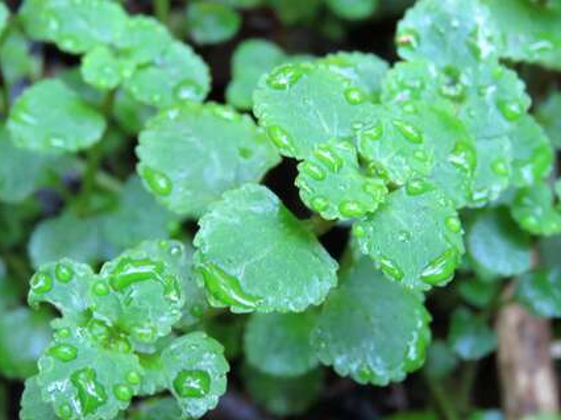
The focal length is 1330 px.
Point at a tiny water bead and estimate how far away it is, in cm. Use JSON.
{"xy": [88, 390], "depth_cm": 10.8}
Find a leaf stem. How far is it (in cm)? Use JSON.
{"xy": [448, 416], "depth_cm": 16.9}
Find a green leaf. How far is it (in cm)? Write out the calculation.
Position in the image: (262, 248)
Edge pixels: (202, 217), (324, 296)
Size in pixels = sqrt((324 - 202)^2 + (296 - 217)^2) = 145 px
Physical size ≈ 1.2 cm
Depth = focal length * physical size / size in pixels = 1330 * 1.2 / 145 = 11.0 cm
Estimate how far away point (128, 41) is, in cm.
14.4
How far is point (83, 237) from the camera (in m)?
0.160
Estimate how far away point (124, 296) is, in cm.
11.3
